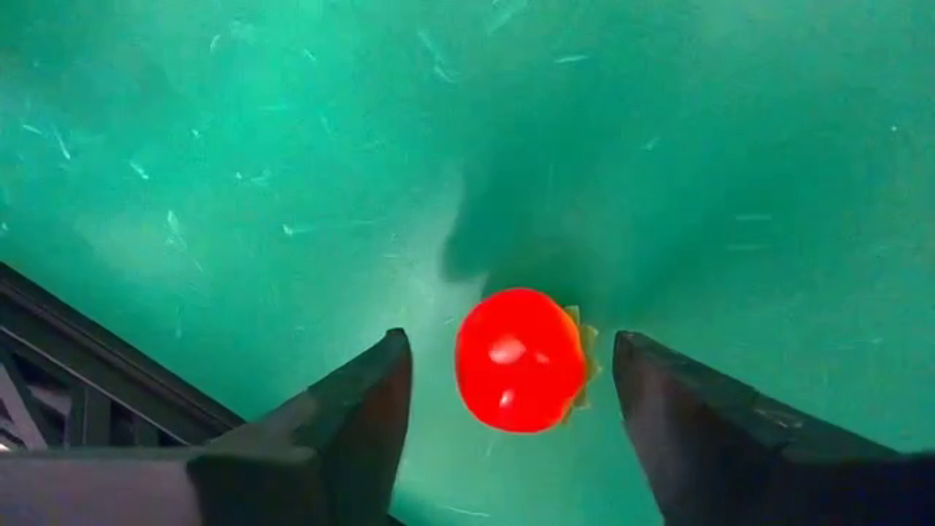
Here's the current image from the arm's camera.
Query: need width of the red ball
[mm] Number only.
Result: 28
